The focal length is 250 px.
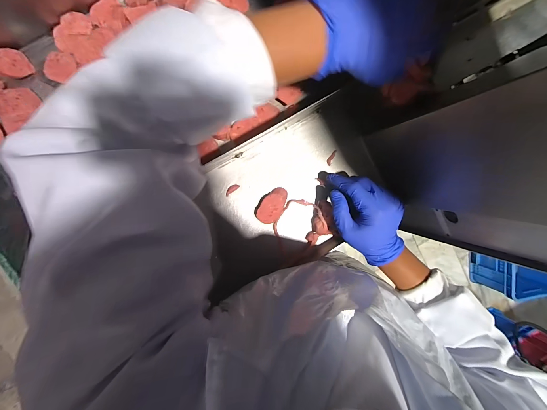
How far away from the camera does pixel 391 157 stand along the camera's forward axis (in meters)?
0.388

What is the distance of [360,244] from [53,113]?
33.8cm

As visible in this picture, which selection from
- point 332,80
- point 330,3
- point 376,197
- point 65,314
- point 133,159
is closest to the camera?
point 65,314

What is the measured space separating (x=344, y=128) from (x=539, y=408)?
383 mm

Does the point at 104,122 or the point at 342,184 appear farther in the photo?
the point at 342,184

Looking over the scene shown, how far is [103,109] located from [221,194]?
21.4 centimetres

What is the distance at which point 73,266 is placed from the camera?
0.135 meters

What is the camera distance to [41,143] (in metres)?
0.152

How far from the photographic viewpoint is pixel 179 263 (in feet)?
0.544

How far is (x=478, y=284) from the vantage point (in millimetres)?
1481

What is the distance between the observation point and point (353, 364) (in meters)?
0.211

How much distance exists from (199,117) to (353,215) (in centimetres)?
23.6

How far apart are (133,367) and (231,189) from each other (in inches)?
10.43

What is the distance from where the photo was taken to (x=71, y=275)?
0.439 ft

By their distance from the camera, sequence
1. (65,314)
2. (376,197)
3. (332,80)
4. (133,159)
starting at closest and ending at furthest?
1. (65,314)
2. (133,159)
3. (376,197)
4. (332,80)

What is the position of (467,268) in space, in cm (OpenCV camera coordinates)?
(115.7, 37.5, 148.1)

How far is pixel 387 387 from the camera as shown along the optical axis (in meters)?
0.194

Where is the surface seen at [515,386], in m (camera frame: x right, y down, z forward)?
(0.265, 0.199, 0.272)

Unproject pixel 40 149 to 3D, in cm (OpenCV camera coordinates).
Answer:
(-14.3, -3.5, 15.3)

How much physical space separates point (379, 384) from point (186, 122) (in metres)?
0.252

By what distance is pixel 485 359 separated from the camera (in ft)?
0.972
